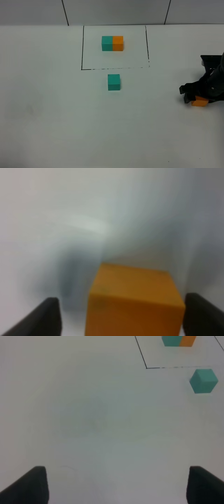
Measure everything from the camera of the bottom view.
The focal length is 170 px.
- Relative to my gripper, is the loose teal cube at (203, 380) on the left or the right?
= right
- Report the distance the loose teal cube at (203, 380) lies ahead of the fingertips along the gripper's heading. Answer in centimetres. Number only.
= 33.8
